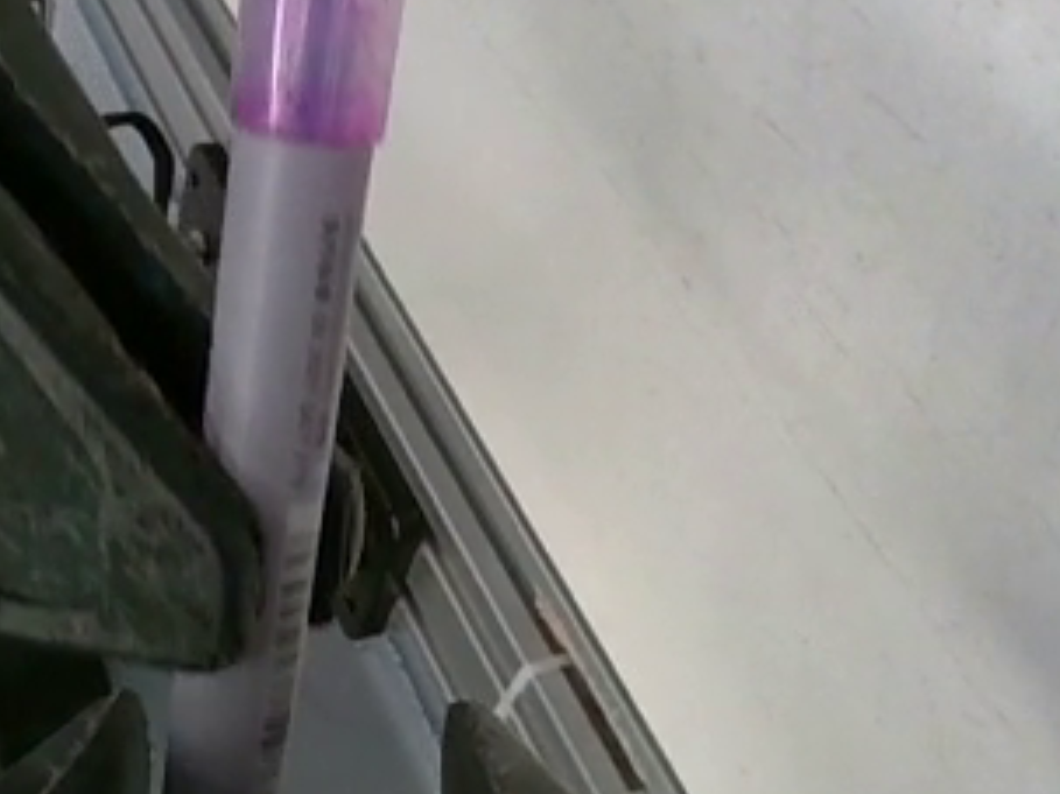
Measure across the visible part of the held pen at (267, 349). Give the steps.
True size ≈ 1.1 cm
Edges: (213, 343), (345, 359)
Apparent size = √((345 − 213)² + (359 − 343)²) = 133 px
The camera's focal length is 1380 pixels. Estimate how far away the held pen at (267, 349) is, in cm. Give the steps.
Distance from the camera = focal length × true size ÷ apparent size = 1380 × 1.1 ÷ 133 = 11.4 cm
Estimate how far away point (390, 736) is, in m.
0.487
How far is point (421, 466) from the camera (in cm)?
42.8
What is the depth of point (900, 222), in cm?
24.2
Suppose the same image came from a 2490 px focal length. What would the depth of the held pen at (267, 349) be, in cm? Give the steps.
Distance from the camera = focal length × true size ÷ apparent size = 2490 × 1.1 ÷ 133 = 20.6 cm
